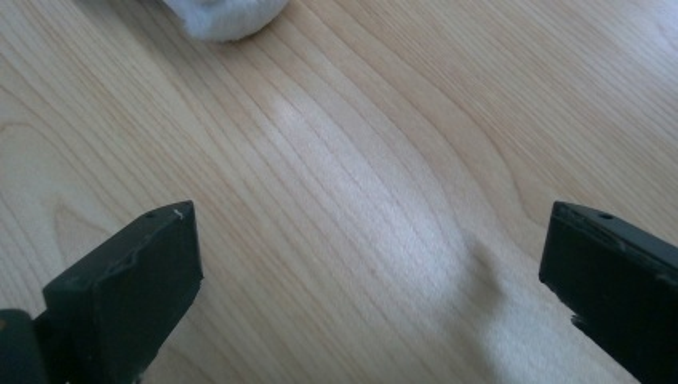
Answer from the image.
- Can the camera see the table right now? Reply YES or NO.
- YES.
